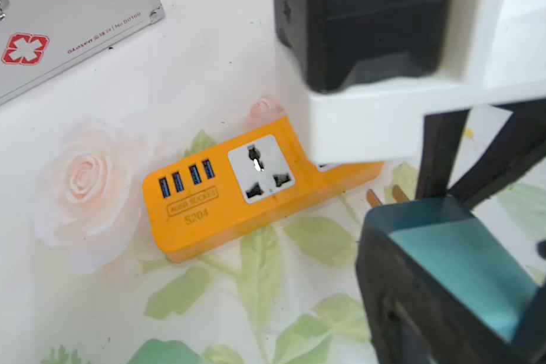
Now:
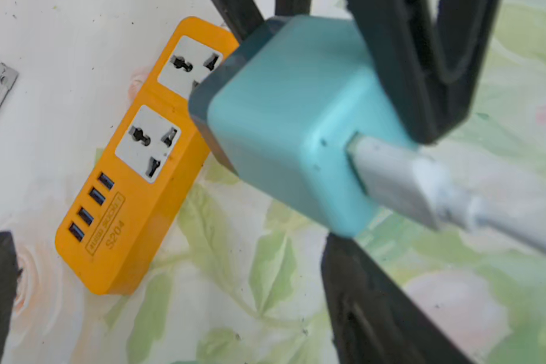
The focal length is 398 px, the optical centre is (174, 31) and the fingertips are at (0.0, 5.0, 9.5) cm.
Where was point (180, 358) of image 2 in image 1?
[187, 343]
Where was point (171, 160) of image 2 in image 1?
[273, 199]
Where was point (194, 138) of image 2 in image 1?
[301, 196]
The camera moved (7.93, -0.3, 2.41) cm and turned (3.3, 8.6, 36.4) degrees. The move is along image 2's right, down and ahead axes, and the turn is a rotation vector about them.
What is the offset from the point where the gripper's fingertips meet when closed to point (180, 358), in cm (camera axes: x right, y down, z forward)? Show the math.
Match in image 1: (187, 343)
Lens distortion: small, but non-square pixels can throw off triangulation
Estimated depth ~ 21.2 cm
Right of the camera ~ 0.3 cm
Down from the camera ~ 16.4 cm
From the fingertips = (right, down, depth) - fingertips = (0.3, 16.4, 21.2) - (0.0, 5.0, 9.5) = (0.3, 11.4, 11.7) cm
Between the fingers? no
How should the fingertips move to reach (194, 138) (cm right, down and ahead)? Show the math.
Match in image 1: (301, 196)
Lens distortion: small
Without the rotation = (301, 196) rotated by (-3.3, -8.6, -36.4) degrees = (320, 125)
Shift in x = 320 - 194 = 126 px
Pixels from centre = 320 - 174 = 146 px
Depth = (focal length * move right - pixels from centre * move ahead) / shift = (398 * 7.93 - 146 * 2.41) / 126 = (3156.14 - 351.86) / 126 = 2804.28 / 126 = 22.3 cm
Right of the camera ~ 1.1 cm
Down from the camera ~ 5.6 cm
From the fingertips = (right, down, depth) - fingertips = (1.1, 5.6, 22.3) - (0.0, 5.0, 9.5) = (1.1, 0.6, 12.8) cm
Between the fingers? no
